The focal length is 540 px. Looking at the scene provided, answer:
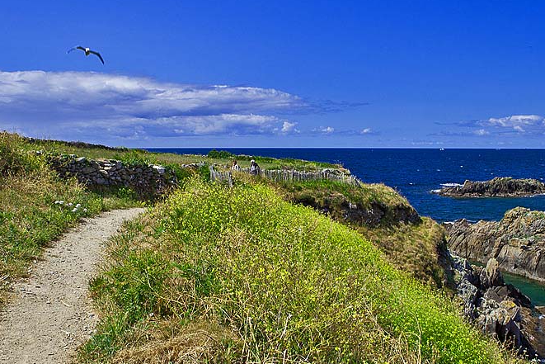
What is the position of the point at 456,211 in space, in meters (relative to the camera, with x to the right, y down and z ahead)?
(19.70, 3.15, 58.76)

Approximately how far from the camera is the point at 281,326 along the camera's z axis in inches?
232

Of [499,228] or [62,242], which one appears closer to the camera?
[62,242]

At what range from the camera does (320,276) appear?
7.11 meters

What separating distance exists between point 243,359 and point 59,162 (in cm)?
1349

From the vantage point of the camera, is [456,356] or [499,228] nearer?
[456,356]

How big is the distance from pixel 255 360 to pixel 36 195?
10.4 m

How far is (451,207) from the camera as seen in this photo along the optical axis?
62.1 meters

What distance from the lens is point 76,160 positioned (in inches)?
706

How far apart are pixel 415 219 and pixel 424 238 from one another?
191 cm

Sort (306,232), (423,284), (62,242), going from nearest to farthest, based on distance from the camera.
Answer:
(306,232)
(62,242)
(423,284)

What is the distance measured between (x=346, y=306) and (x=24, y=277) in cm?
612

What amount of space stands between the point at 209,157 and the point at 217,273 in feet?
68.7

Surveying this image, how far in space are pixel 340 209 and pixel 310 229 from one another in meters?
11.7

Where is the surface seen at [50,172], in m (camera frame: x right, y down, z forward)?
(-6.73, -0.30, 16.30)

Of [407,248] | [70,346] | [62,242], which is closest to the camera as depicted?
[70,346]

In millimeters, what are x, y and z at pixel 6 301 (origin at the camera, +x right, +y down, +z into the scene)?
(-4226, 1893, 8603)

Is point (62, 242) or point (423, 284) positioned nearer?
point (62, 242)

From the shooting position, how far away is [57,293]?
912 cm

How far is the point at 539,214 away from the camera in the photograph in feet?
138

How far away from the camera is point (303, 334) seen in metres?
5.73

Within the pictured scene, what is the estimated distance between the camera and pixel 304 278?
22.0ft

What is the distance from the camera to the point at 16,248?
10422 millimetres
